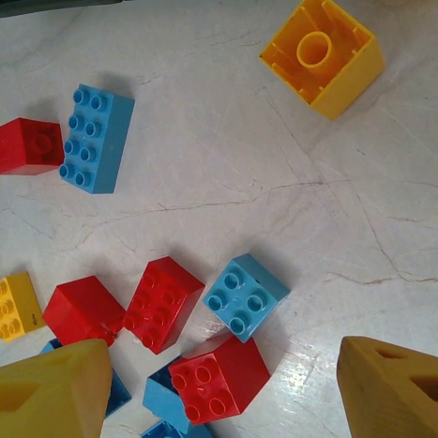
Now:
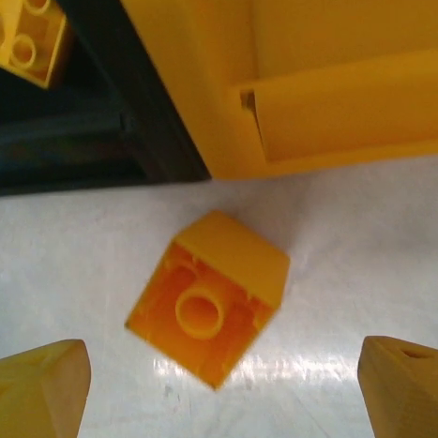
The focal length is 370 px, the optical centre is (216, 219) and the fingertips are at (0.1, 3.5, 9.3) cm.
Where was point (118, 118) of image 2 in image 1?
out of view
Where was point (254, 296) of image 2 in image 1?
[359, 28]
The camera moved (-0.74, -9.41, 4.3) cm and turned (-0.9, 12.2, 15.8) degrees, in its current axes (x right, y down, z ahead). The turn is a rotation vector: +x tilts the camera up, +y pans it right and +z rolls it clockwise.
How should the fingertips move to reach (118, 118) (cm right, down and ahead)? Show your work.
Same point in image 1: out of view, so can't triangulate
Estimated depth ~ 8.5 cm
Right of the camera = (x - centre x) * depth / focal length = (118 - 216) * 8.5 / 370 = -2.3 cm
Down from the camera = (y - centre y) * depth / focal length = (118 - 219) * 8.5 / 370 = -2.3 cm
Offset = (right, down, depth) - fingertips = (-2.3, -2.3, 8.5) - (0.1, 3.5, 9.3) = (-2.4, -5.8, -0.8) cm
Is that point where the fingertips would close? no
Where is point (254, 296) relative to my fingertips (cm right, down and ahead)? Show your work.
Same point in image 1: (359, 28)
Lens distortion: small
With the camera's turn undone = (359, 28) rotated by (0.9, -12.2, -15.8) degrees = (221, 9)
Disparity in y = 9 - 296 = -287 px
Pixels from centre = 9 - 219 = -210 px
Depth = (focal length * move down - pixels from centre * move ahead) / disparity = (370 * (-9.41) - (-210) * 4.3) / (-287) = (-3481.7 - (-903)) / (-287) = -2578.7 / (-287) = 9.0 cm
Right of the camera = (x - centre x) * depth / focal length = (254 - 216) * 9.0 / 370 = 0.9 cm
Down from the camera = (y - centre y) * depth / focal length = (296 - 219) * 9.0 / 370 = 1.9 cm
Offset = (right, down, depth) - fingertips = (0.9, 1.9, 9.0) - (0.1, 3.5, 9.3) = (0.8, -1.6, -0.3) cm
Is that point where the fingertips would close? maybe
